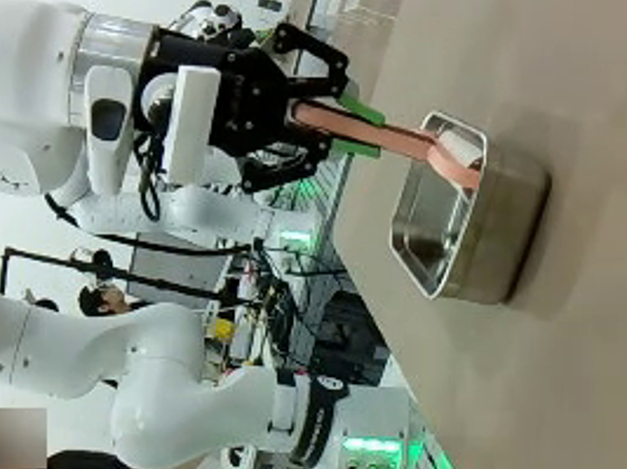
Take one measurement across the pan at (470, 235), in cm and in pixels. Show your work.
Physical size: about 11.7 cm
Edge pixels: (439, 298), (492, 140)
Apparent size = sqrt((492 - 439)^2 + (298 - 140)^2) = 167 px
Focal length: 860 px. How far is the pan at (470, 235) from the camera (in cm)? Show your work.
Depth = focal length * physical size / apparent size = 860 * 11.7 / 167 = 60.3 cm
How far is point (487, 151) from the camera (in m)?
0.571
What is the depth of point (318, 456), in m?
1.141
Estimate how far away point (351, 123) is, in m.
0.624
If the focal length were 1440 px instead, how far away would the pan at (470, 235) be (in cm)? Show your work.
Depth = focal length * physical size / apparent size = 1440 * 11.7 / 167 = 100.9 cm
